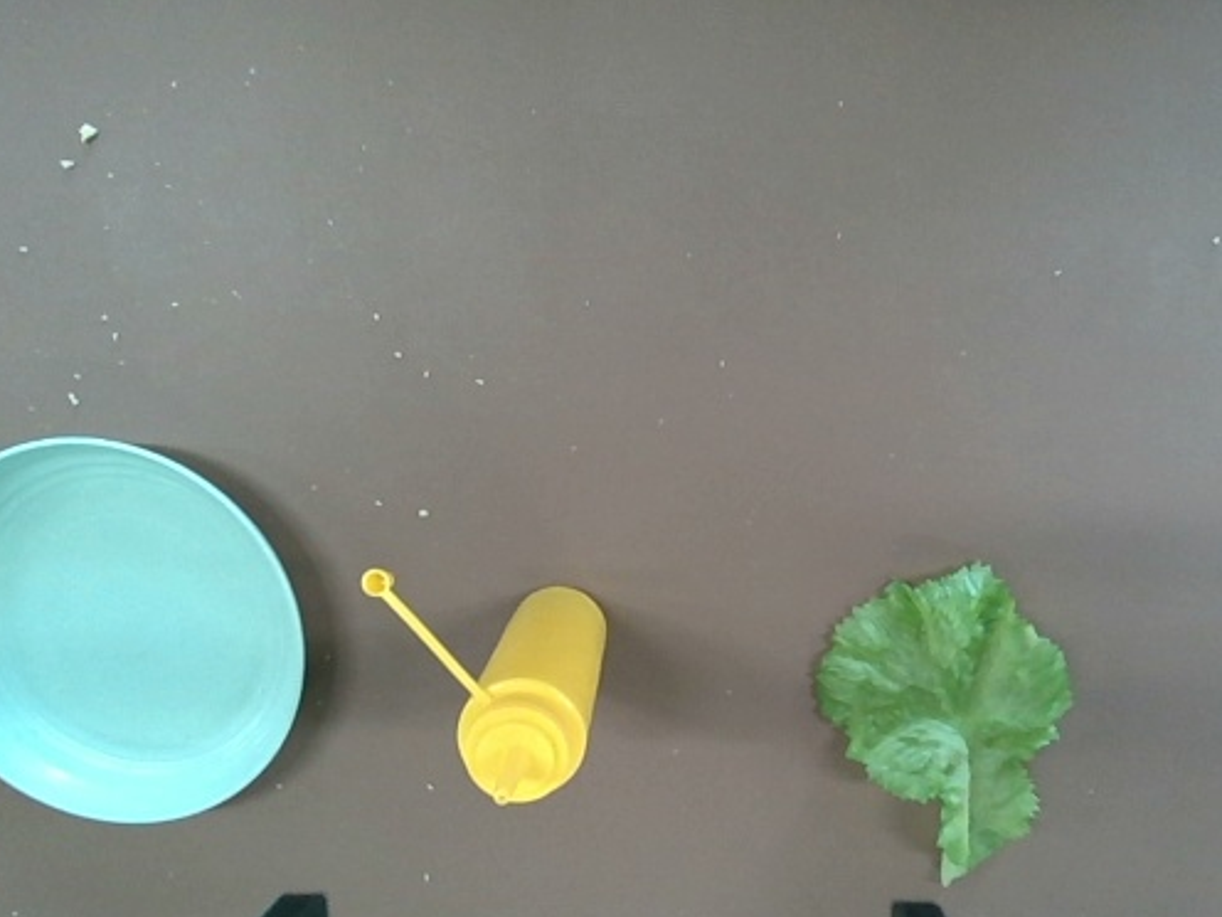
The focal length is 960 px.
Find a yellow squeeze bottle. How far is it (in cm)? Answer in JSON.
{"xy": [523, 721], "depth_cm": 33.7}
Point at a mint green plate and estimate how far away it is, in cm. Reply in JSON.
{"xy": [102, 622], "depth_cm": 48.8}
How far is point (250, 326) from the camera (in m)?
0.455
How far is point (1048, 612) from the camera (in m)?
0.481
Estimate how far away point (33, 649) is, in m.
0.491
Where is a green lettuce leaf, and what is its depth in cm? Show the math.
Pixel: (947, 688)
Opposite edges: (874, 597), (1035, 812)
Apparent size = sqrt((1035 - 874)**2 + (812 - 597)**2) = 269 px
Actual size ~ 14.5 cm
Depth = focal length * actual size / apparent size = 960 * 14.5 / 269 = 51.7 cm
